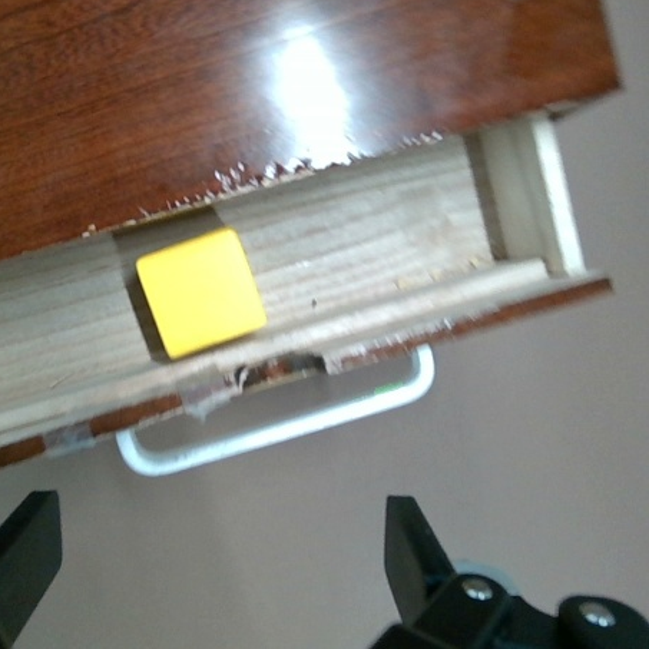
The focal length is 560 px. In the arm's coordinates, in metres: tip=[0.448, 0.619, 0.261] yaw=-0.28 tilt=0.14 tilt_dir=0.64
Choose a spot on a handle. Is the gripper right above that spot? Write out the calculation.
Handle: at (277, 427)
Going straight down, the gripper lands at: (217, 384)
Offset right in the picture ≈ 0.028 m
Offset up in the picture ≈ -0.002 m
Picture right, in the arm's axes = (cos(yaw), sin(yaw)) = (cos(-0.28), sin(-0.28)) = (0.961, -0.276)
Picture up, in the arm's axes = (-sin(yaw), cos(yaw)) = (0.276, 0.961)
Move = offset right × picture right + offset up × picture up = 0.028 × (0.961, -0.276) + (-0.002) × (0.276, 0.961) = (0.026, -0.010) m
Goal = tip + move = (0.448, 0.619) + (0.026, -0.010) = (0.474, 0.609) m
Length of the move = √(0.026² + (-0.010)²) = 0.028 m
Lined up (within 0.02 m)? 0.028 ≥ 0.02, so no
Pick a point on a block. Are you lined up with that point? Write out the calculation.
Block: at (202, 292)
Going straight down, the gripper lands at: (217, 384)
Offset right in the picture ≈ -0.009 m
Offset up in the picture ≈ 0.066 m
Picture right, in the arm's axes = (cos(yaw), sin(yaw)) = (cos(-0.28), sin(-0.28)) = (0.961, -0.276)
Picture up, in the arm's axes = (-sin(yaw), cos(yaw)) = (0.276, 0.961)
Move = offset right × picture right + offset up × picture up = -0.009 × (0.961, -0.276) + 0.066 × (0.276, 0.961) = (0.010, 0.066) m
Goal = tip + move = (0.448, 0.619) + (0.010, 0.066) = (0.458, 0.685) m
Length of the move = √(0.010² + 0.066²) = 0.067 m
Lined up (within 0.02 m)? 0.067 ≥ 0.02, so no
